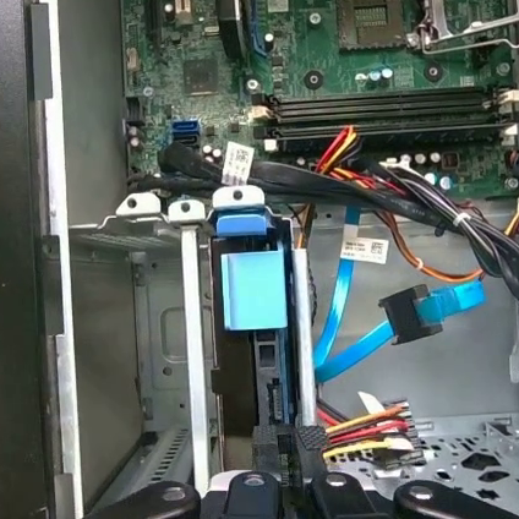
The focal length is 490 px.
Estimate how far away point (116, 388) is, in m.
0.26
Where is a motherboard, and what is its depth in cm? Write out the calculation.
Position in the image: (267, 58)
Endpoints: (125, 80), (513, 80)
Size in pixels = 513 − 125 = 388 px
Actual size ≈ 24.3 cm
Depth = focal length × actual size ÷ size in pixels = 490 × 24.3 ÷ 388 = 30.7 cm
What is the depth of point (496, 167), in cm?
30.1
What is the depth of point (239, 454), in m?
0.17
